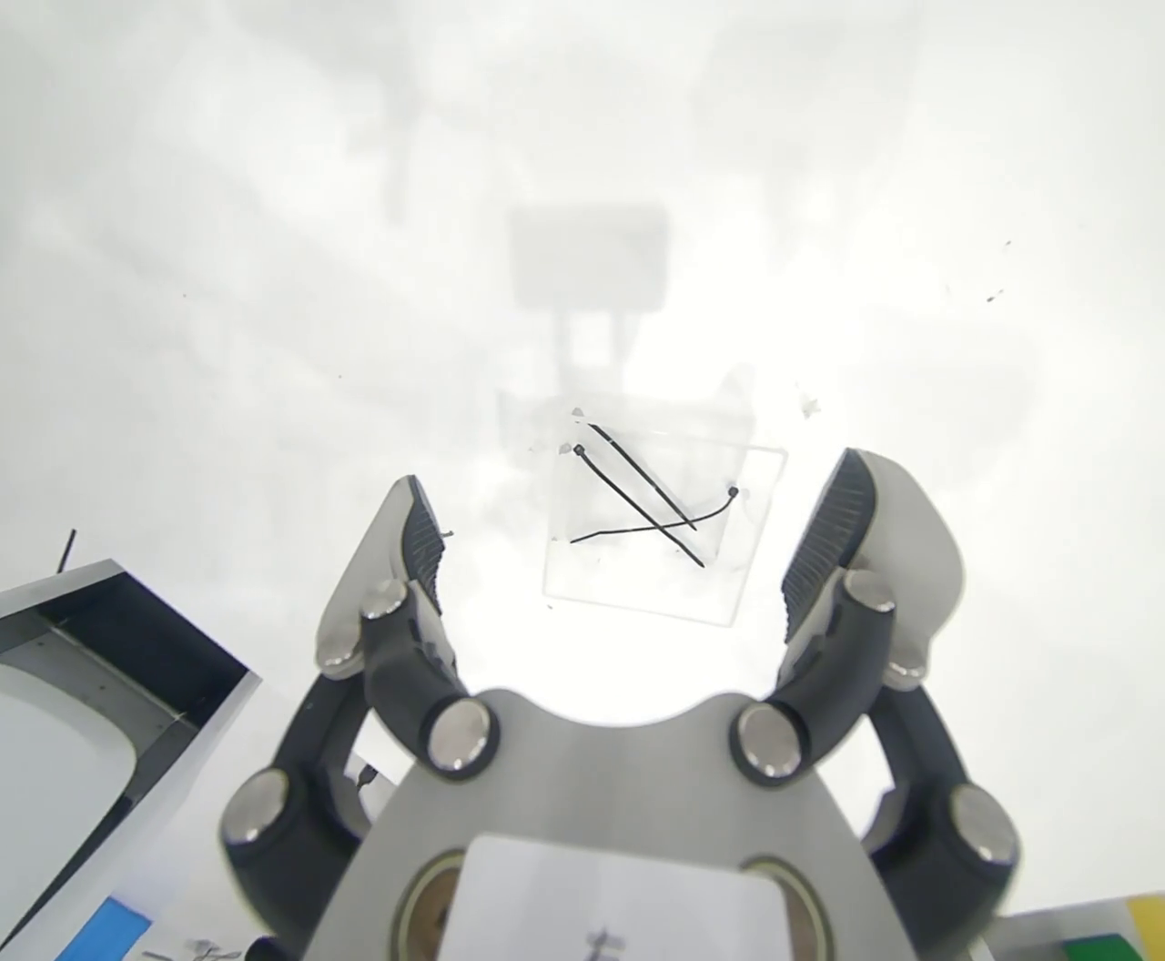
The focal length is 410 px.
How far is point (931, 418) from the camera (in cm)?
18.7
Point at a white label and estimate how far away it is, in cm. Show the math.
Pixel: (528, 899)
Edges: (455, 897), (783, 897)
Size in the image = 783 − 455 = 328 px
True size ≈ 3.6 cm
Depth = focal length × true size ÷ size in the image = 410 × 3.6 ÷ 328 = 4.5 cm
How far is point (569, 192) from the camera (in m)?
0.17
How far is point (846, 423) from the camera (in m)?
0.19
